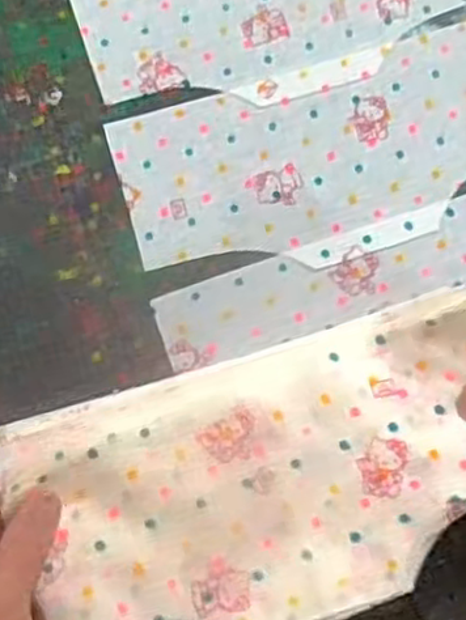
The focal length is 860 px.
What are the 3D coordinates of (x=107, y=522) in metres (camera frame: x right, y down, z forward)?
(-0.067, 0.114, 0.462)

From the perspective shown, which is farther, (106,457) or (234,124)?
(234,124)

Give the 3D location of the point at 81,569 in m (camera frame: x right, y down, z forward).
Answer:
(-0.079, 0.137, 0.454)

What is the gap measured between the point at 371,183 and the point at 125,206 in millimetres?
163

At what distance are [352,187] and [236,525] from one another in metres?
0.234

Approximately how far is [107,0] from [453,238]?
29.0 centimetres

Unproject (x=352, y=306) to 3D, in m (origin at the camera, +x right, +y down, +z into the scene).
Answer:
(0.076, -0.002, 0.552)

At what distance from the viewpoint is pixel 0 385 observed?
0.534 metres

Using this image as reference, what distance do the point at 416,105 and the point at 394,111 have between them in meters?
0.016

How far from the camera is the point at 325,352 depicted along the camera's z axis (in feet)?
1.593

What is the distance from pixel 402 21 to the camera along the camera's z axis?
0.604 meters

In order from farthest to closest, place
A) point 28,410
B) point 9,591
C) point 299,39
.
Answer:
1. point 299,39
2. point 28,410
3. point 9,591

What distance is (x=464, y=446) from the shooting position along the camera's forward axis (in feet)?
1.540

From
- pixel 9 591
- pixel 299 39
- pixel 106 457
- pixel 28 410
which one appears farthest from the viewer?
pixel 299 39

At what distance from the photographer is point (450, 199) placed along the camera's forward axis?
1.872 feet

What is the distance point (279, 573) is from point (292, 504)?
0.038 meters

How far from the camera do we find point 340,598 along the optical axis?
468mm

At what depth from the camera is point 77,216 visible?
0.562 meters

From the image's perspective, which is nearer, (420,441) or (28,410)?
(420,441)

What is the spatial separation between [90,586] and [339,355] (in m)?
0.183

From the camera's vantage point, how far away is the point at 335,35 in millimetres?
599

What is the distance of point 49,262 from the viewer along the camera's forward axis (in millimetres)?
556

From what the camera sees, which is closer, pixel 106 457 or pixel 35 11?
pixel 106 457
